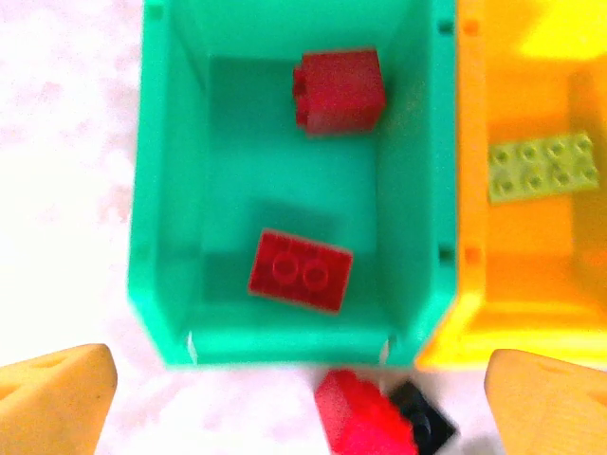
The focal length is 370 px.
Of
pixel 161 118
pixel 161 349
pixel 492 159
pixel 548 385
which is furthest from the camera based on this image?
pixel 492 159

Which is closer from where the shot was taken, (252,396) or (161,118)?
(161,118)

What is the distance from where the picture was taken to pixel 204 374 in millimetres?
209

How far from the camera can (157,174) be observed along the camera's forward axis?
135 millimetres

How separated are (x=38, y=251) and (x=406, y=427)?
0.210m

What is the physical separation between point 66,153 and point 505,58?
0.832ft

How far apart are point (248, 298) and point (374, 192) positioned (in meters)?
0.094

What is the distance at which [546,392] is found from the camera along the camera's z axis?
7.3cm

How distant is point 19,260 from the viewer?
0.205 metres

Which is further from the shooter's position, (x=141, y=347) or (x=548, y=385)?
(x=141, y=347)

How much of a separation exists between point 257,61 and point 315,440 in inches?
8.69

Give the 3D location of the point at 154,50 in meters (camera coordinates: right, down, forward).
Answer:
(-0.053, -0.067, 0.137)

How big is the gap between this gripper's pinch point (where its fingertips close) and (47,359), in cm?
5.8

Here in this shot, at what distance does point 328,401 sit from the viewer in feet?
0.604

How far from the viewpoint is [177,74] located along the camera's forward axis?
5.97 inches

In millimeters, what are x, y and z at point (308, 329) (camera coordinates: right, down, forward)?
(5, 45, 169)

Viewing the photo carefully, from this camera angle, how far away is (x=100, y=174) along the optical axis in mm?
210

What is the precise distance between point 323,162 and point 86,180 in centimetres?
13.5

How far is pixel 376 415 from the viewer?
15.6 cm

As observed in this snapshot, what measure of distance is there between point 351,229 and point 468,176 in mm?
84

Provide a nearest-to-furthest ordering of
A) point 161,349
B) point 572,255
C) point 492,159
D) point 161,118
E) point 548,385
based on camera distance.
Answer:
point 548,385
point 161,118
point 161,349
point 492,159
point 572,255

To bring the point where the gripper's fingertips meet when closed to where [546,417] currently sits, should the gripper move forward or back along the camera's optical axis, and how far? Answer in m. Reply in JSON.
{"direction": "back", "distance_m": 0.021}

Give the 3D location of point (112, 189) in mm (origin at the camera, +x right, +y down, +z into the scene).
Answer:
(-105, -24, 210)

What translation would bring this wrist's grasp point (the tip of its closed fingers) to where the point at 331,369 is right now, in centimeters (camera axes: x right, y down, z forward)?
(1.9, 4.4, 11.7)

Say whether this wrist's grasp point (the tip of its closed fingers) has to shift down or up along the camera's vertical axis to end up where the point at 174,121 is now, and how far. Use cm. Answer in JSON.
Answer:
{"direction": "up", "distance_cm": 7.8}

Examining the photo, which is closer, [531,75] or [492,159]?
[492,159]

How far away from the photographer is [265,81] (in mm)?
216
